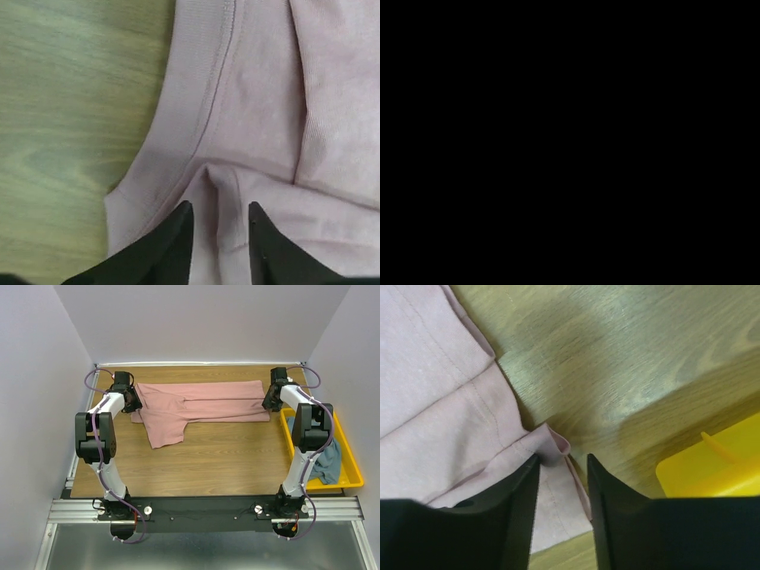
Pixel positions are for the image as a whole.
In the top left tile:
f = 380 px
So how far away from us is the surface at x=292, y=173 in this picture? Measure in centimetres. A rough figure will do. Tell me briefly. Its depth is about 18cm.
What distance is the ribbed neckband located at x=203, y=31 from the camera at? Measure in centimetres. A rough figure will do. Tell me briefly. The ribbed neckband located at x=203, y=31 sits about 16cm away.
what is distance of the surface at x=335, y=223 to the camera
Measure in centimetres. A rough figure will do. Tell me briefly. Somewhere near 19cm.
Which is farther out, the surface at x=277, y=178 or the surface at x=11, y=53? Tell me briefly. The surface at x=277, y=178 is the farther one.
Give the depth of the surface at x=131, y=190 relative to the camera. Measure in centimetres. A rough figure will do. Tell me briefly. It's 17cm away.
